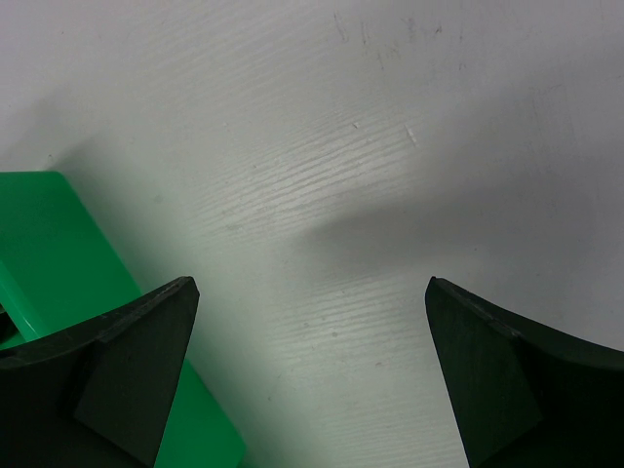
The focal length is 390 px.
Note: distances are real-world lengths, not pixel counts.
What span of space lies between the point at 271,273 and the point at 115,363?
0.140m

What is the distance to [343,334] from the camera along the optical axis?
0.222 meters

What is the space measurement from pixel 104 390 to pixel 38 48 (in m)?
0.251

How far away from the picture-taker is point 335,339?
0.733 feet

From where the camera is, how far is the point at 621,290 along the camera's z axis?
0.179 metres

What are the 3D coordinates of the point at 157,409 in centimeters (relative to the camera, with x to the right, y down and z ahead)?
(-4.5, 5.2, 11.3)

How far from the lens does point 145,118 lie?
0.230 m

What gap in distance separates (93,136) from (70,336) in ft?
0.642

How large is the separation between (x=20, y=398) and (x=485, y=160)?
191mm

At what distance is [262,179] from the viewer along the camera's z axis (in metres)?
0.217

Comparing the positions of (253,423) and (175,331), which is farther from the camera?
(253,423)

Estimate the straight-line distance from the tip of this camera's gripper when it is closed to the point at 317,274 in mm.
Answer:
70

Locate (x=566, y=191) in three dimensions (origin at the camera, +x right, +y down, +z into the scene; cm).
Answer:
(12.1, -1.9, 17.8)

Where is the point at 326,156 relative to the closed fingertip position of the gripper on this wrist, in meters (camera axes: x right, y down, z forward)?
(0.009, -0.061, 0.056)

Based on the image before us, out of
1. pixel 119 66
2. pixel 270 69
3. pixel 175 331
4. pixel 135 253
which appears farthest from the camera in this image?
pixel 135 253

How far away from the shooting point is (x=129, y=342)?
96mm

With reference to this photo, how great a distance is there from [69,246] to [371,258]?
6.86 inches

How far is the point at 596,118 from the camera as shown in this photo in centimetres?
16.9

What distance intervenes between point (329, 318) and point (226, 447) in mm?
109

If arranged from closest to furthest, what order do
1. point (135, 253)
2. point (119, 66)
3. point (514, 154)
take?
point (514, 154) < point (119, 66) < point (135, 253)

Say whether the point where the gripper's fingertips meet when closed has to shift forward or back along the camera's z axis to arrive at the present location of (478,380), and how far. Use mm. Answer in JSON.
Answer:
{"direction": "back", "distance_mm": 48}

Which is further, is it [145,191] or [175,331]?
[145,191]

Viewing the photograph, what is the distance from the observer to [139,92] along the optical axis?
22.7cm

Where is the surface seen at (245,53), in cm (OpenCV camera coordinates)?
(-3.4, -9.7, 20.6)

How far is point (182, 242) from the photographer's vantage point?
0.239 meters

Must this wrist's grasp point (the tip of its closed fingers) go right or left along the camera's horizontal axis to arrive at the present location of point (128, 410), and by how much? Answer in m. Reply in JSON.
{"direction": "left", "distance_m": 0.045}

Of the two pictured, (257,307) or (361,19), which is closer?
(361,19)
